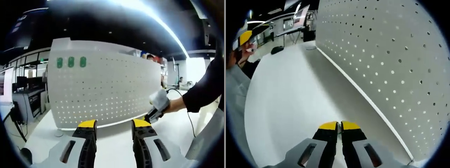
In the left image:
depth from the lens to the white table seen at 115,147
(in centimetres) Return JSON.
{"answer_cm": 20.3}
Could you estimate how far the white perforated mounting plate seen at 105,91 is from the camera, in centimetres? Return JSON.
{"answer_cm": 33.0}
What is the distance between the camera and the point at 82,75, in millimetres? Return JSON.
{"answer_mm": 284}
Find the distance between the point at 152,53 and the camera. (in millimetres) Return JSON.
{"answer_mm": 3702}
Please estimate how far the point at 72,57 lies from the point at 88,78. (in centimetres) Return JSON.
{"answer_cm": 11.1}
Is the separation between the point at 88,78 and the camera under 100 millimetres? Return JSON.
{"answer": false}
